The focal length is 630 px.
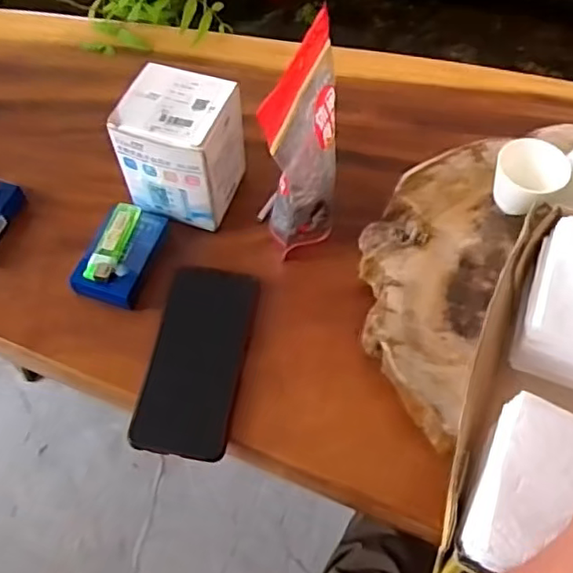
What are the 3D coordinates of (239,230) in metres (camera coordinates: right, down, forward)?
(-0.046, -0.054, 0.598)

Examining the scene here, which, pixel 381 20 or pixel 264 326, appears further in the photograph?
pixel 381 20

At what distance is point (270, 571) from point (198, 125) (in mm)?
880

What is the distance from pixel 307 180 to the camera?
1.578 ft

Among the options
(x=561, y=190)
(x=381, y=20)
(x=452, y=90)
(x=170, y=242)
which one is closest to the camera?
(x=561, y=190)

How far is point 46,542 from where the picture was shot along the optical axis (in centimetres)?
112.8

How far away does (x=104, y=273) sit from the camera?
0.53 metres

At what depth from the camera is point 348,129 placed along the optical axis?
0.62 m

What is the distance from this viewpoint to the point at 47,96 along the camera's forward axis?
71.5cm

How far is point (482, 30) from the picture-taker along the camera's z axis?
34.83 inches

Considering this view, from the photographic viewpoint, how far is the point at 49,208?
0.62 metres

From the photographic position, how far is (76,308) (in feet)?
1.84

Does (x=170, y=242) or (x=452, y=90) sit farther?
(x=452, y=90)

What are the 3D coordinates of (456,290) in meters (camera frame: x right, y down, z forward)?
(0.133, 0.003, 0.496)

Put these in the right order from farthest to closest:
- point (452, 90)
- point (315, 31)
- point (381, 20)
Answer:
point (381, 20), point (452, 90), point (315, 31)

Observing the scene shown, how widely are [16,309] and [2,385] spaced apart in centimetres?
84.6

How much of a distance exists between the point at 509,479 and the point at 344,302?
0.26 metres

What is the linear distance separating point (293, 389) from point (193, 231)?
0.18m

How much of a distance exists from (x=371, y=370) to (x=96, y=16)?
53.7cm

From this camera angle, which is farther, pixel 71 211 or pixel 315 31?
pixel 71 211

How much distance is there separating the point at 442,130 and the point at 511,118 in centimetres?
7.5

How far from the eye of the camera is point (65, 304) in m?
0.56

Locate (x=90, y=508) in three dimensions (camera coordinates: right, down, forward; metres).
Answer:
(-0.367, 0.415, 1.162)
